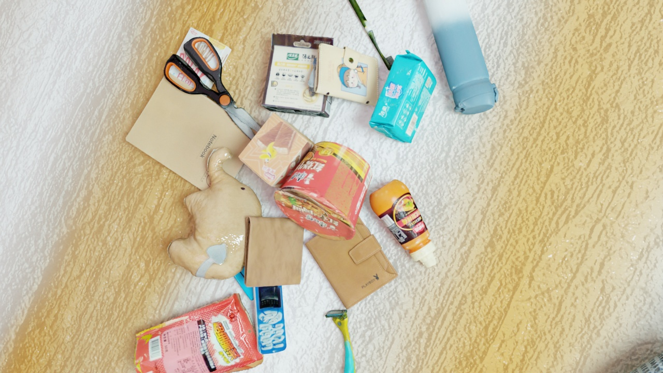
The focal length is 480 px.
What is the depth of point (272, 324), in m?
0.793
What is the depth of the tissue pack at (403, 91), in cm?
75.1
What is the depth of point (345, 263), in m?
0.770
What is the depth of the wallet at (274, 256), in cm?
79.1
